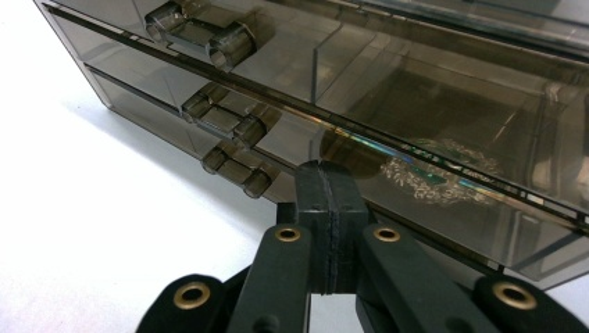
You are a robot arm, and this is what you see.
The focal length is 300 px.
**Which is closer to where the photo was taken from, the surface at (349, 129) or the surface at (239, 255)? Answer in a sentence.**
The nearer one is the surface at (349, 129).

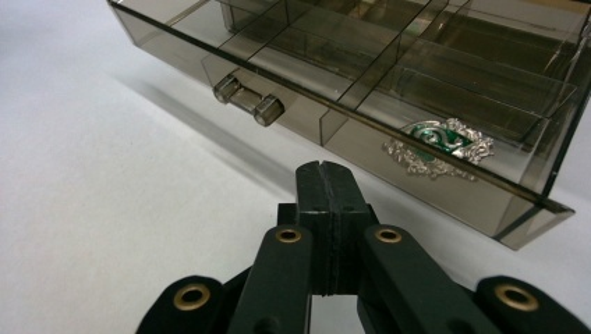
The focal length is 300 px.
**Which is closer to where the photo was taken from, the surface at (406, 91) or the surface at (266, 274)? Answer in a sentence.**
The nearer one is the surface at (266, 274).

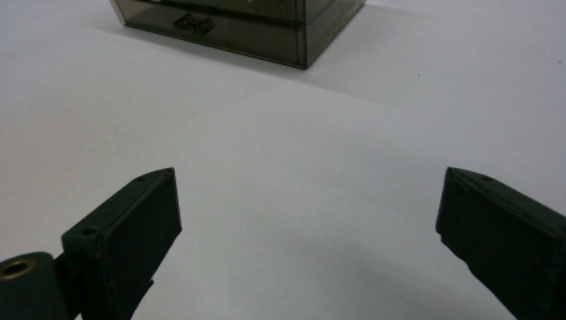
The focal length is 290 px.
**Which is closer to where the photo was taken from, the surface at (394, 27) or the surface at (389, 240)? Answer in a sentence.**
The nearer one is the surface at (389, 240).

